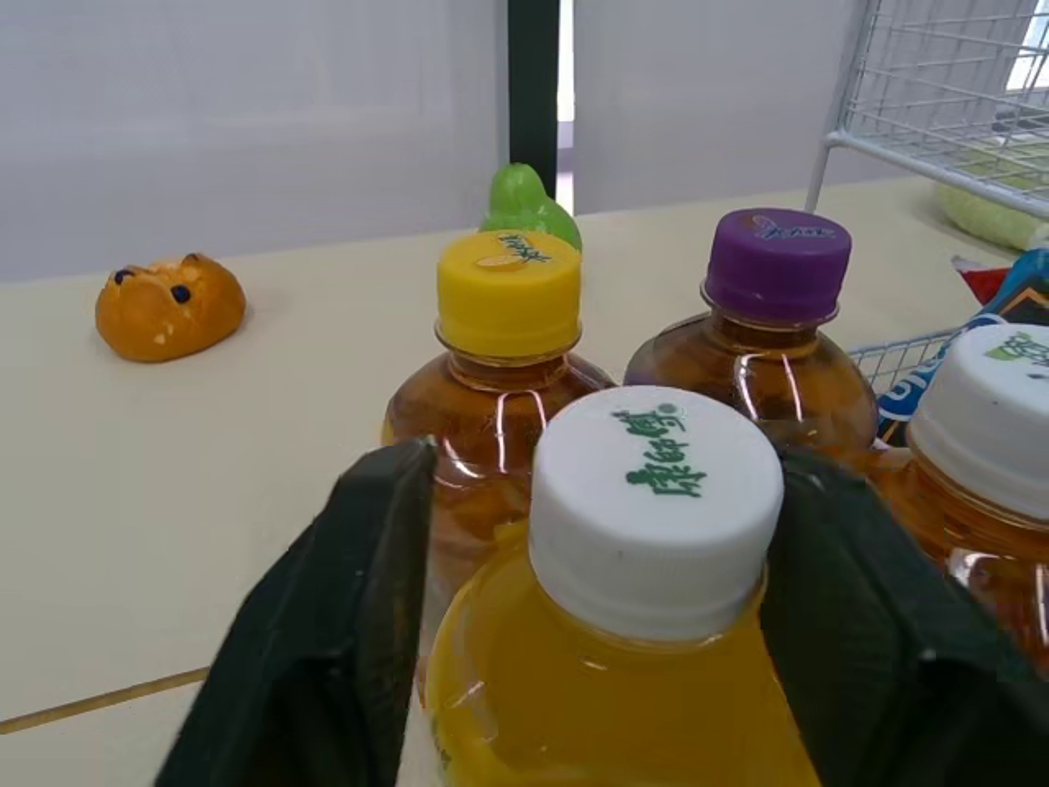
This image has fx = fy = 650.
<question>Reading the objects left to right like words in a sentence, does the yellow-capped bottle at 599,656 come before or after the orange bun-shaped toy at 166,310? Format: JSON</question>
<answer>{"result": "after"}</answer>
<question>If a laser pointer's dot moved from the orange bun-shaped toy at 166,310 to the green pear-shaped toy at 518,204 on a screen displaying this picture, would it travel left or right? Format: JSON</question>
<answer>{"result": "right"}</answer>
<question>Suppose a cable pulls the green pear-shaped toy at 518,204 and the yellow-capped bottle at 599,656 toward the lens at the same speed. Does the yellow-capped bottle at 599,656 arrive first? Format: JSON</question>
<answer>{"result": "yes"}</answer>
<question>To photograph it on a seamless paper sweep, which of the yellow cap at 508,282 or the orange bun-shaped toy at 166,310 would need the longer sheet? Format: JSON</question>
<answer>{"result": "the orange bun-shaped toy"}</answer>
